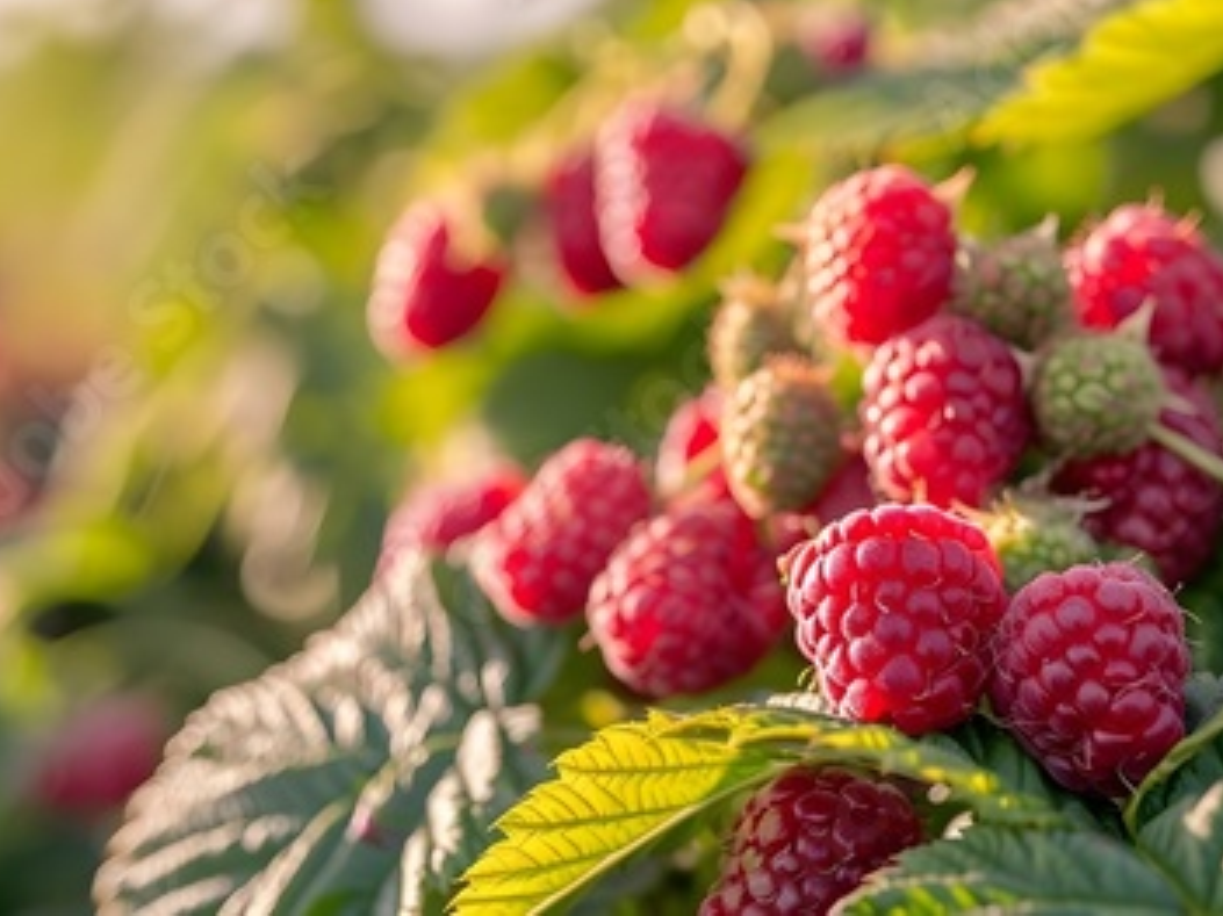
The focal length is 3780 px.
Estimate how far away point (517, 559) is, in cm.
39.7
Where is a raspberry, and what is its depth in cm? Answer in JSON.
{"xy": [897, 614], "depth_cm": 32.4}
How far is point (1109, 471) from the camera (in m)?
0.36
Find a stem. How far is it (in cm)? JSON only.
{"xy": [1214, 464], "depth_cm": 35.7}
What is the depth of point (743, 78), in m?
0.51
